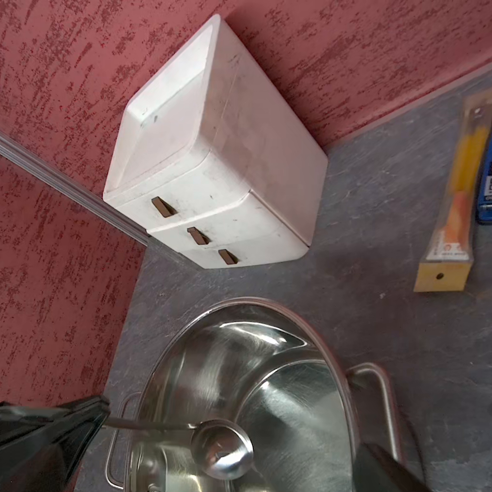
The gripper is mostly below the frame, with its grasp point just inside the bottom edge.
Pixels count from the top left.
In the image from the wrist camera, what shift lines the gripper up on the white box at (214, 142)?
9 mm to the right, 54 mm up
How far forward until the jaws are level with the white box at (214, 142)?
352 mm
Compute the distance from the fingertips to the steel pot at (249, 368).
341 mm
